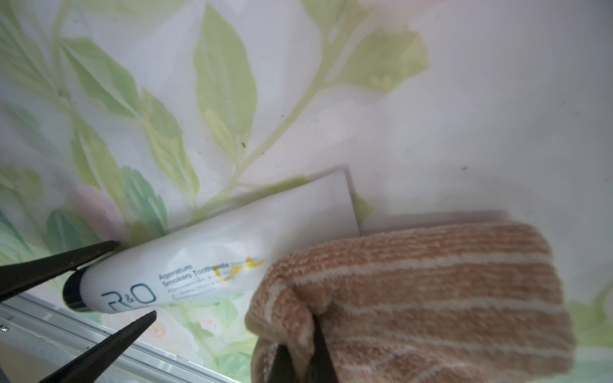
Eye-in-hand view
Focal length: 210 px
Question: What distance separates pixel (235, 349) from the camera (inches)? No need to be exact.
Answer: approx. 7 in

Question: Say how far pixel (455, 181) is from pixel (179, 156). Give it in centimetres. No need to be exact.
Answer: approx. 12 cm

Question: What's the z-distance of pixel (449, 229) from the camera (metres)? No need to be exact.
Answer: approx. 0.08 m

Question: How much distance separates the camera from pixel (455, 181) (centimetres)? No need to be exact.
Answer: approx. 8 cm

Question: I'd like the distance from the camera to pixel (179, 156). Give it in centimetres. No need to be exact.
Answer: approx. 10 cm

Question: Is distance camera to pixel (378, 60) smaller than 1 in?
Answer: nope

